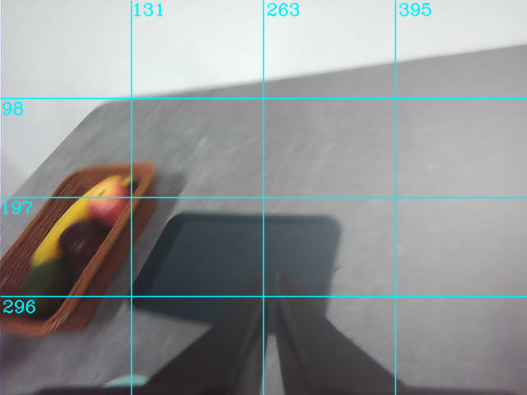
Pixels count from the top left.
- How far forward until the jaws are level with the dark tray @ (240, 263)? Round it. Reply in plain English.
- Still 12 in.
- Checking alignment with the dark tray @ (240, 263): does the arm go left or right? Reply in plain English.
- Left, as far as I can tell.
